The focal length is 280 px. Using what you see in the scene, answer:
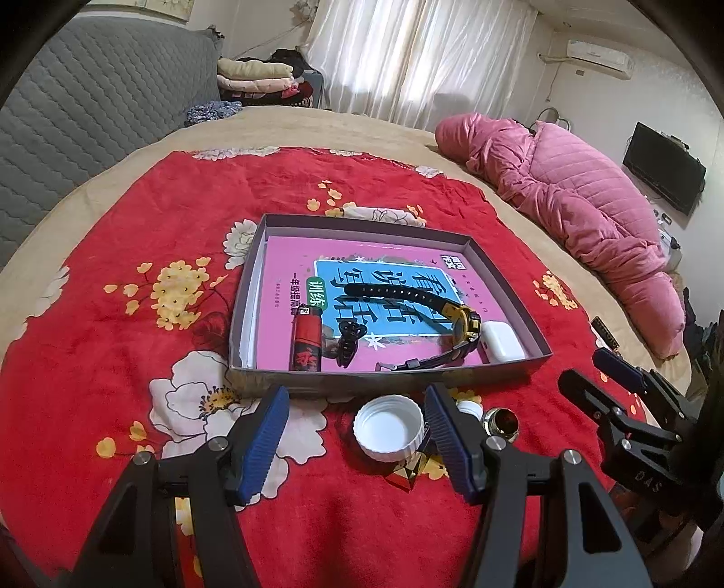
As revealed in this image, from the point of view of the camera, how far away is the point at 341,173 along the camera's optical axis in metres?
0.50

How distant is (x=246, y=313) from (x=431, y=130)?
297.1 centimetres

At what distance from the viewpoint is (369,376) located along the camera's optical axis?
18.9 cm

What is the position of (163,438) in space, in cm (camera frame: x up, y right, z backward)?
(-8.5, -13.5, -14.3)

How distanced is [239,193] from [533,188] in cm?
82.3

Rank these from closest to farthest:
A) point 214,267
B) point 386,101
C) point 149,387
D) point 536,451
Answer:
point 149,387
point 536,451
point 214,267
point 386,101

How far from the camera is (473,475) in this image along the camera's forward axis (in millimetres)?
64

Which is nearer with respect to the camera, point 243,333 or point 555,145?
point 243,333

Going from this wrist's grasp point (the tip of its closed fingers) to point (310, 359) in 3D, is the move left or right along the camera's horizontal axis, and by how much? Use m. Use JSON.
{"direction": "left", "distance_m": 0.036}

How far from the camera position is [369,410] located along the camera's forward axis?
19.9cm

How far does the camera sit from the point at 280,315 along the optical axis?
245mm

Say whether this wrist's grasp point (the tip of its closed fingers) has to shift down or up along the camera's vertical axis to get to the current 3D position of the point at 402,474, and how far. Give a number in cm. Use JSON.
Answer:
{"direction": "down", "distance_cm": 7.5}

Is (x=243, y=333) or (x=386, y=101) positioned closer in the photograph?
(x=243, y=333)

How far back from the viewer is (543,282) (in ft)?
1.36

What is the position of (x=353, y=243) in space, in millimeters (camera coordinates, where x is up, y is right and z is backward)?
(95, -8, -353)

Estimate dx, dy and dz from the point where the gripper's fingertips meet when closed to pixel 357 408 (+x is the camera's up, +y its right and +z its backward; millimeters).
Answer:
(-37, -1, -79)

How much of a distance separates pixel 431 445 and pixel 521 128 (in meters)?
1.21

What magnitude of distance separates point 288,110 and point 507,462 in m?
1.63

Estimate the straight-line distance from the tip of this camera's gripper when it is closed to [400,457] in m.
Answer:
0.08

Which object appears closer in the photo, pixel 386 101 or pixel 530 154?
pixel 530 154

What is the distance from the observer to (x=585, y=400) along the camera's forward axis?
0.384 ft

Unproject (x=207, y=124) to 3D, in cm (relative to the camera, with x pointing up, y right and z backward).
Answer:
(78.3, -61.9, -80.1)

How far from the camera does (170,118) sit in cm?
70.7

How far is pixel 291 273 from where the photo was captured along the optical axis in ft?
0.95

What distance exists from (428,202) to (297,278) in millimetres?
369

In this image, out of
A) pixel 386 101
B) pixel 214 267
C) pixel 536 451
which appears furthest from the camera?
pixel 386 101

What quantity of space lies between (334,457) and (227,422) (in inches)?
3.15
